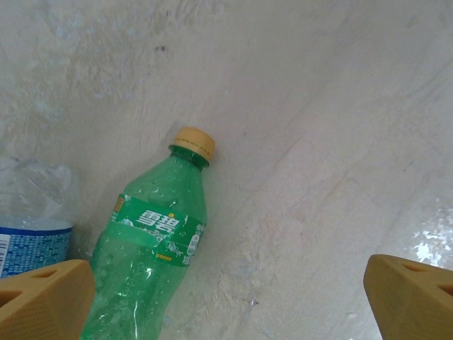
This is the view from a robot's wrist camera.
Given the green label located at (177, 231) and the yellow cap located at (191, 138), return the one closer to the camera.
green label
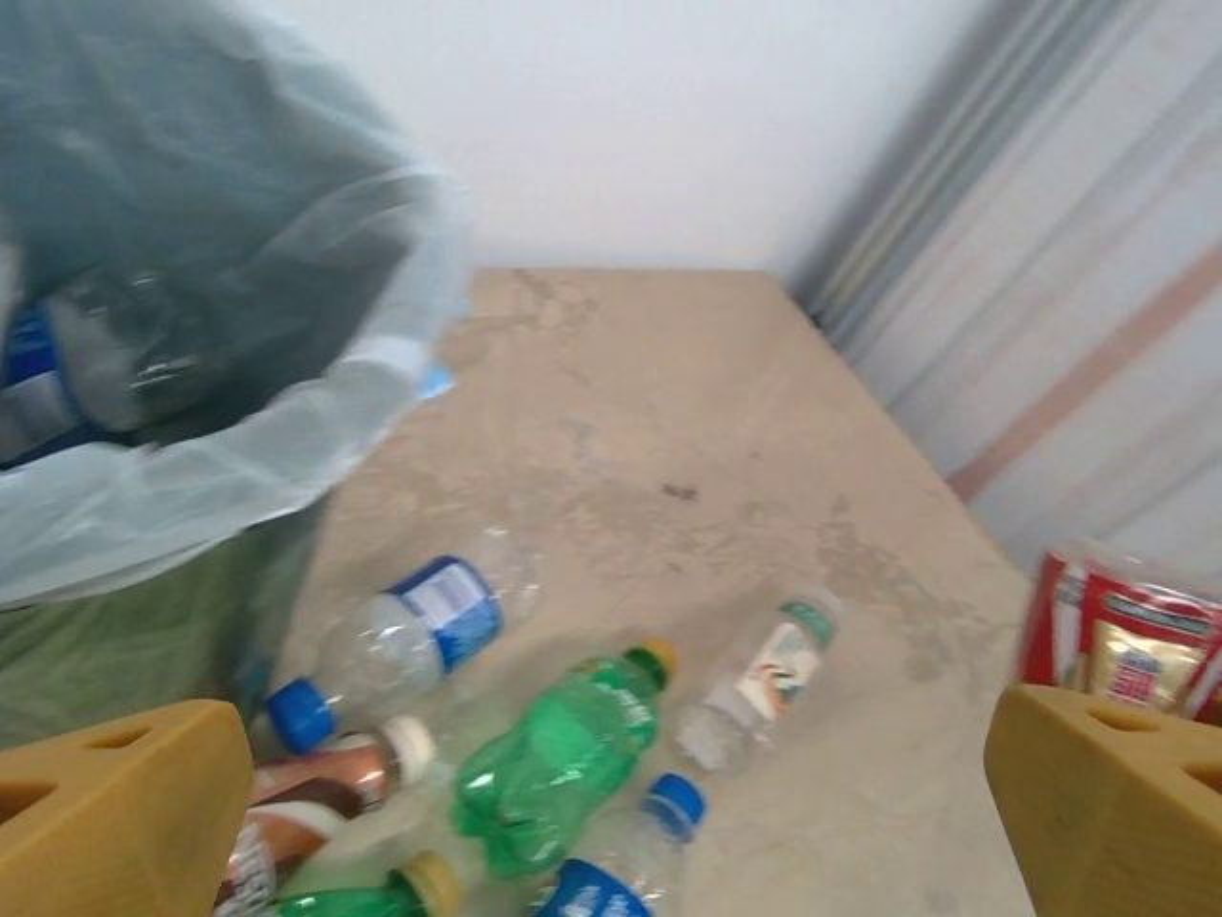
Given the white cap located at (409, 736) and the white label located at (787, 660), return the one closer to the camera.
white cap
